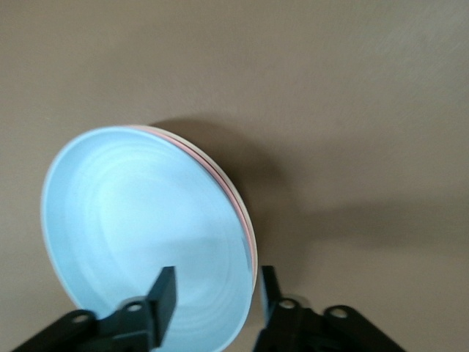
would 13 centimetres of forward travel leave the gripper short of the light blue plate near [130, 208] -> no
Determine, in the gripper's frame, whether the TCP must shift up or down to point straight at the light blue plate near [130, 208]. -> up
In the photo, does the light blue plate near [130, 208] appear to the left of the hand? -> yes
